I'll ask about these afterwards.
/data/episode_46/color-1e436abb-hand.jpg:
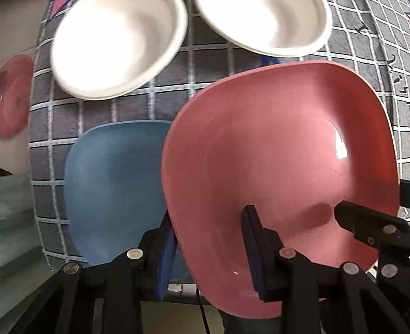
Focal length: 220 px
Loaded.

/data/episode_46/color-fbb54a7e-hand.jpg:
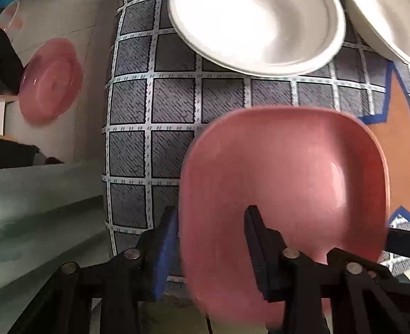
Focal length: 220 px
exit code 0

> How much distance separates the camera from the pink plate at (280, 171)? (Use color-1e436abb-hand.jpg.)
about 14.9 cm
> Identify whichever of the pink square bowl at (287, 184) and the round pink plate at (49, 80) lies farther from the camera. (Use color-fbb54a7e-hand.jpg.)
the round pink plate
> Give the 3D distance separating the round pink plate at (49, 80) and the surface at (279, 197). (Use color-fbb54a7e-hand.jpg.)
about 105.4 cm
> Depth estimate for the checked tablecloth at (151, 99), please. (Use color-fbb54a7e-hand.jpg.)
about 15.5 cm
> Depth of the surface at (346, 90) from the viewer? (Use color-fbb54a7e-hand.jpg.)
about 14.3 cm
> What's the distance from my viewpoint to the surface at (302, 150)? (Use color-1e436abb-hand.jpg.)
about 14.9 cm
